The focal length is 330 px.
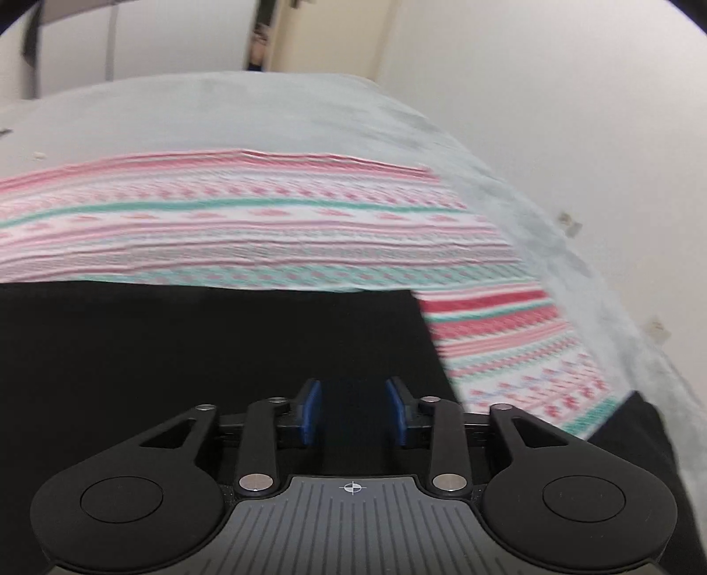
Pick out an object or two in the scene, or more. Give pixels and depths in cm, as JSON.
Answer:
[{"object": "wall", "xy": [553, 89], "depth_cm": 89.2}, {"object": "blanket", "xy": [265, 221], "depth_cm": 31.3}, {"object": "bed sheet", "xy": [274, 115], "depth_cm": 57.6}, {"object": "pants", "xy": [212, 345], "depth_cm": 20.1}]

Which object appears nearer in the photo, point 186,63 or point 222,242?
point 222,242

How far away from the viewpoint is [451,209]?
16.81 inches

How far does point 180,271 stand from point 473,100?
5.209 ft

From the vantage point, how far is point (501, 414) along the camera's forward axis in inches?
3.28

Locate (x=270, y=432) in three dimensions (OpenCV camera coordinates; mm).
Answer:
(-21, 31, 75)

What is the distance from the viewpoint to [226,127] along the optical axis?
0.487 metres

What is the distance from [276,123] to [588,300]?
1.956 feet

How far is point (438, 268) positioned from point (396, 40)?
229.3 centimetres

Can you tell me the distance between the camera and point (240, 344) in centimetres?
20.8

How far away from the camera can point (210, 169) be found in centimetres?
36.9

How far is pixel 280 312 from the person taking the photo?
236 millimetres

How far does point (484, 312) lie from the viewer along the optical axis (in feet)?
0.972

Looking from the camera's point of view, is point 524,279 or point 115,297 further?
point 524,279

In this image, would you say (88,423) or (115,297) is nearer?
(88,423)

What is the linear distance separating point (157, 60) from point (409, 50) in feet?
5.069

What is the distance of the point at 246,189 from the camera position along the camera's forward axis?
0.349 m

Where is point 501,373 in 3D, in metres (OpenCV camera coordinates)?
(0.118, 0.055, 0.249)
